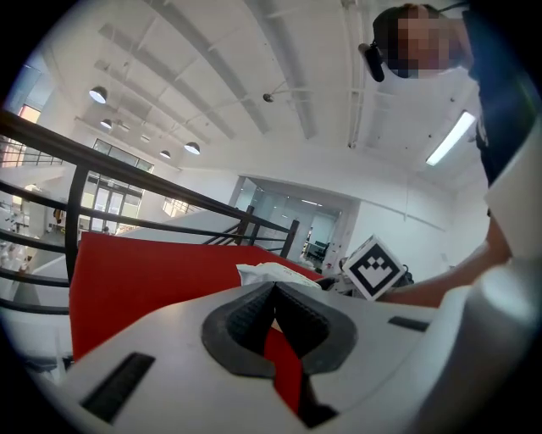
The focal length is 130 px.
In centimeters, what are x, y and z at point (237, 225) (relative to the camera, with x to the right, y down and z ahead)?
(-91.1, 27.0, 339.0)

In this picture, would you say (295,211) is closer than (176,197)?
No

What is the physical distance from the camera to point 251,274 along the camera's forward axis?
230mm

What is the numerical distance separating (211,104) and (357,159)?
4720 mm

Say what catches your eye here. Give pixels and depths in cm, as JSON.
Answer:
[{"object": "packet", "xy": [271, 274], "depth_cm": 23.9}]

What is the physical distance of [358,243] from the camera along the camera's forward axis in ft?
7.714

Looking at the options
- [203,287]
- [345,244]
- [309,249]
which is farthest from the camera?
[309,249]

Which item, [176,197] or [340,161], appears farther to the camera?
[340,161]

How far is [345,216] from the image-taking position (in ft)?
12.532

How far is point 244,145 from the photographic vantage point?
4.339 metres

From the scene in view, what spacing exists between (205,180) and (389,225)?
6.417 m

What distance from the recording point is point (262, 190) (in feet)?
18.706

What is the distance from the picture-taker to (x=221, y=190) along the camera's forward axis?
4.538 m

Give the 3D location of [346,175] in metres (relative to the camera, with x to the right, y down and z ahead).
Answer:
(1.805, -0.979, 2.709)

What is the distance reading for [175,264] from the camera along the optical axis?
404 mm

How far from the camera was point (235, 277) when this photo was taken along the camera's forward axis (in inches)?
20.49

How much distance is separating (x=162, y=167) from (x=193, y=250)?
7871 mm

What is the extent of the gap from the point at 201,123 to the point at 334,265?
6.735 meters
